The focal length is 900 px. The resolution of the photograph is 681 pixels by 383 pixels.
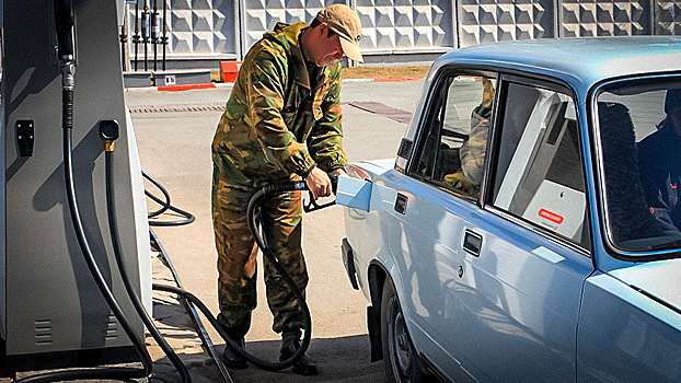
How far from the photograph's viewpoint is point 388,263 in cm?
412

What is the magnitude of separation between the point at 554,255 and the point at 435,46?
2386 centimetres

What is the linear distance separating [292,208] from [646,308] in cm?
266

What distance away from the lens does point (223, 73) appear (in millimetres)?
21984

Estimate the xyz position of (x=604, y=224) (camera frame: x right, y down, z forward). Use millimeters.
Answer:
(791, 100, 2684)

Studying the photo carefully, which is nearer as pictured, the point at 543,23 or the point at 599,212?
the point at 599,212

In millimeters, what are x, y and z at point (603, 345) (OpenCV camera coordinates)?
(727, 425, 2477)

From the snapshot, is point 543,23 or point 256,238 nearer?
point 256,238

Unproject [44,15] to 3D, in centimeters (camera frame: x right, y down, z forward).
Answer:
(-132, -78, 399)

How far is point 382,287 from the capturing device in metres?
4.50

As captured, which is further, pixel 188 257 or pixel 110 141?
pixel 188 257

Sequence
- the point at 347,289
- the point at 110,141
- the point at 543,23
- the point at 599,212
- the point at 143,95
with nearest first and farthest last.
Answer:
the point at 599,212 → the point at 110,141 → the point at 347,289 → the point at 143,95 → the point at 543,23

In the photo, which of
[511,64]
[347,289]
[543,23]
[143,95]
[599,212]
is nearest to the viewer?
[599,212]

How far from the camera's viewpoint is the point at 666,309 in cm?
234

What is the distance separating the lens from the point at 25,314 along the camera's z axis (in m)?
4.10

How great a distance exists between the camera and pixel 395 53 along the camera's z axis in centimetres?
2581

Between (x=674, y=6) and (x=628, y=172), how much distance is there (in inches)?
1033

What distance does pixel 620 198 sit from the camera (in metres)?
2.76

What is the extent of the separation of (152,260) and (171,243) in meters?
0.69

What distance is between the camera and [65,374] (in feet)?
13.2

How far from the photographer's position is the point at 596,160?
110 inches

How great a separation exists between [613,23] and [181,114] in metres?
15.7

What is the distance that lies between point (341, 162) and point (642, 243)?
235 cm
